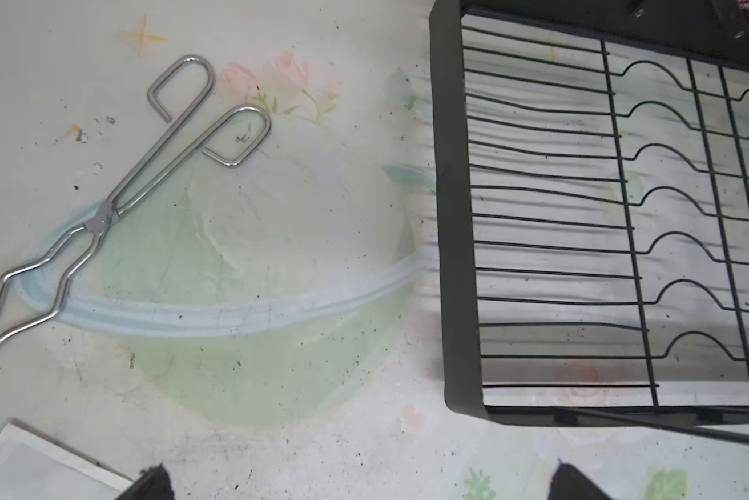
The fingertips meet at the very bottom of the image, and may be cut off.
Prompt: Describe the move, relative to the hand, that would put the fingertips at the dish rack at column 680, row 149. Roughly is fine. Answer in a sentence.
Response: 264mm right, 30mm up and 261mm forward to get there.

